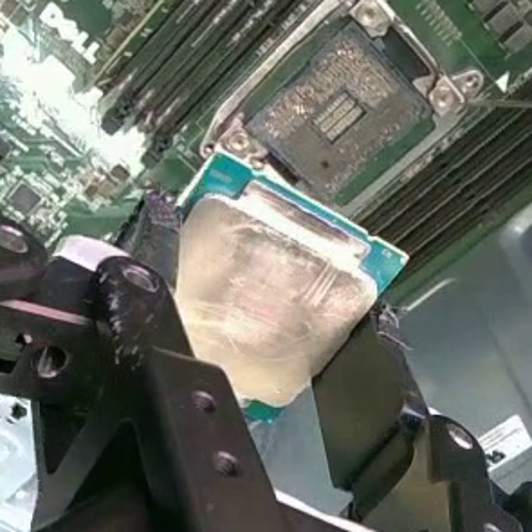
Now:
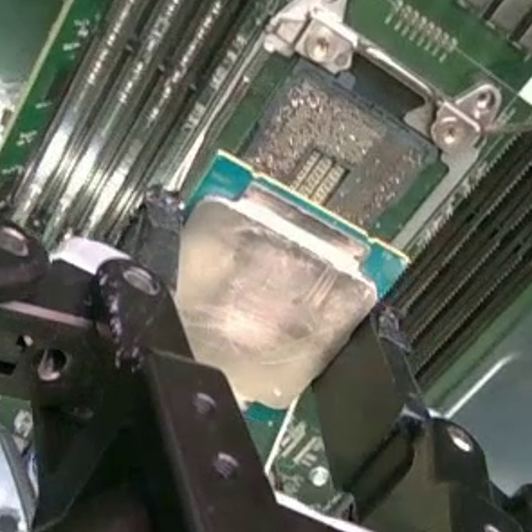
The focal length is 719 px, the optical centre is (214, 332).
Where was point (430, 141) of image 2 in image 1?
[427, 102]
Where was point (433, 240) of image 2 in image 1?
[413, 179]
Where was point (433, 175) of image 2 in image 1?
[424, 129]
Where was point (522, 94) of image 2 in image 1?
[498, 82]
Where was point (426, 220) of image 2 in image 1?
[411, 162]
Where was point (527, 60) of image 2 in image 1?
[506, 58]
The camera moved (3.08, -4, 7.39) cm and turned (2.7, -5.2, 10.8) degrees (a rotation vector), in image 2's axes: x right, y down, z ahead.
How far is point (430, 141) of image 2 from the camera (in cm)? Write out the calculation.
Same point in image 1: (427, 102)
Lens distortion: small
With the camera's turn undone = (427, 102) rotated by (-2.7, 5.2, -10.8) degrees = (451, 90)
Parallax in y = 90 - 141 = -51 px
Pixels from centre = 90 - 332 = -242 px
Depth = (focal length * move down - pixels from centre * move ahead) / parallax = (719 * (-4) - (-242) * 7.39) / (-51) = (-2876 - (-1788.38)) / (-51) = -1087.62 / (-51) = 21.3 cm
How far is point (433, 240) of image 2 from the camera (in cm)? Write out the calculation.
Same point in image 1: (413, 179)
Lens distortion: small
With the camera's turn undone = (413, 179) rotated by (-2.7, 5.2, -10.8) degrees = (452, 169)
Parallax in y = 169 - 240 = -71 px
Pixels from centre = 169 - 332 = -163 px
Depth = (focal length * move down - pixels from centre * move ahead) / parallax = (719 * (-4) - (-163) * 7.39) / (-71) = (-2876 - (-1204.57)) / (-71) = -1671.43 / (-71) = 23.5 cm
